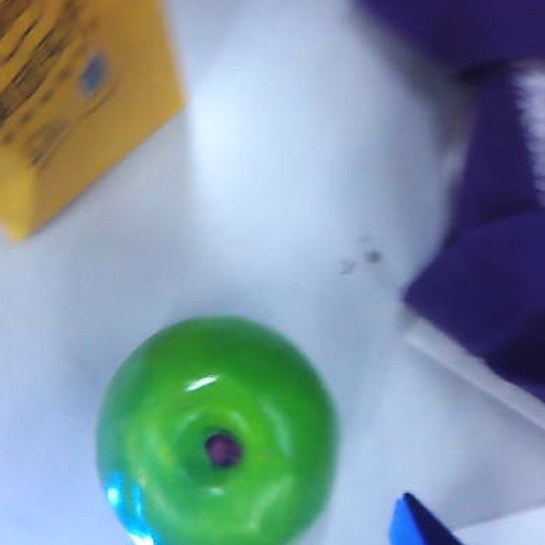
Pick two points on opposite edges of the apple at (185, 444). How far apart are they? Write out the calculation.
Real span ~ 7.4 cm
Edge pixels: (98, 444), (335, 444)
Span in the image = 335 - 98 = 237 px
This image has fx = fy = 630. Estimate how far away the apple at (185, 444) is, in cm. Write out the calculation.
Distance = focal length * real span / span in the image = 630 * 7.4 / 237 = 19.7 cm
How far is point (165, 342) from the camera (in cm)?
20.3
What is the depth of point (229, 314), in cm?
25.7
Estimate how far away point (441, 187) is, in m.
0.266
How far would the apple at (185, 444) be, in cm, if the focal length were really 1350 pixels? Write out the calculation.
Distance = focal length * real span / span in the image = 1350 * 7.4 / 237 = 42.2 cm
